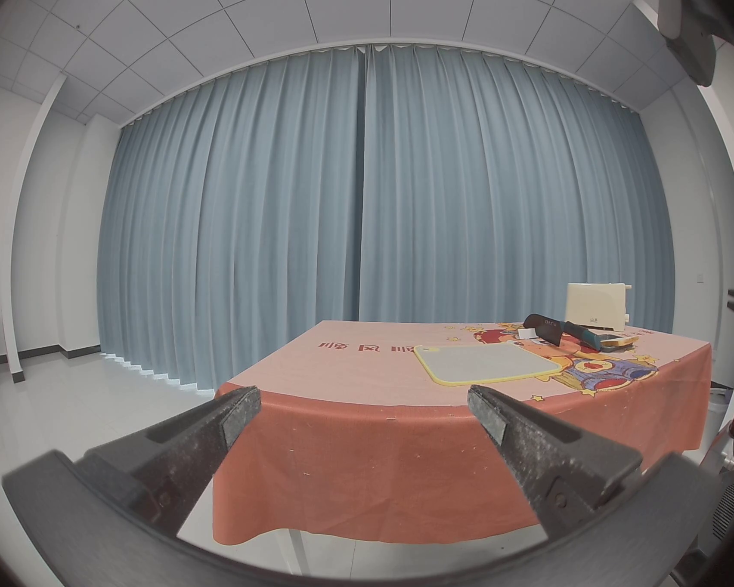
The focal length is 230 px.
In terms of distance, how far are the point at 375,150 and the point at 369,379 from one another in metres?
1.367

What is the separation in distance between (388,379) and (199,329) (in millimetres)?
1643

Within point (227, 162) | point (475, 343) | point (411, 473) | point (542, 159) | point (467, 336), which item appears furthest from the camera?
point (227, 162)

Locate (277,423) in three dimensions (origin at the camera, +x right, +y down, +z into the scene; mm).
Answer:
(-109, 163, 245)

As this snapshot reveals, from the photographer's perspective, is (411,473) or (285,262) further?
(285,262)

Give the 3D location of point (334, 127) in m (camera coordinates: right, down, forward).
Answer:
(-0.208, -1.114, 1.263)

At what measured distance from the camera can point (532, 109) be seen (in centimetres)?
114.2

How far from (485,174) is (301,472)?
163.8 cm

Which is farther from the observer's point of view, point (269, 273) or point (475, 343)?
point (269, 273)

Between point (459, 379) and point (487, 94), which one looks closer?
point (459, 379)

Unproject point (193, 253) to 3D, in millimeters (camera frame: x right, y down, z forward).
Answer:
(-1274, -284, 1362)

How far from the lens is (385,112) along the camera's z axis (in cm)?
125.1

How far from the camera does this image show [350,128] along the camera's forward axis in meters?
1.243

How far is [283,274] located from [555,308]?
69.91 inches

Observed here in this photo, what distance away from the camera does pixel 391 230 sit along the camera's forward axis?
4.191 ft

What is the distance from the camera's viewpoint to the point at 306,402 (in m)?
0.261

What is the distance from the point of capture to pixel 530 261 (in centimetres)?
121.7

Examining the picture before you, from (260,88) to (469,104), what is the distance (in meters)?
1.641

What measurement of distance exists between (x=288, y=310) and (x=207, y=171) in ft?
4.192

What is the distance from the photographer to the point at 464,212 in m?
1.225

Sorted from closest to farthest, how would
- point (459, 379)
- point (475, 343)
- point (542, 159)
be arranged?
point (459, 379) → point (475, 343) → point (542, 159)

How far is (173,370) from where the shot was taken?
1.444 meters

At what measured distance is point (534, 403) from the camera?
23.4cm
